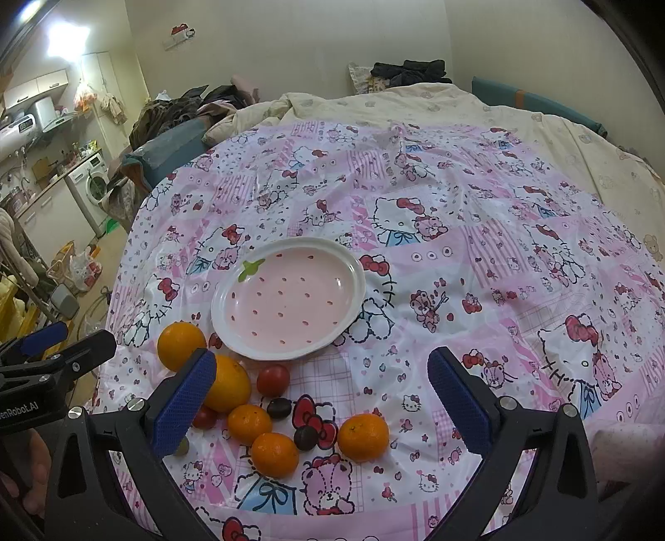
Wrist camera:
Prompt: How far is pixel [292, 78] beyond pixel [173, 382] as seen from the camera? Report lengths in inches. Digits only.
Response: 44.2

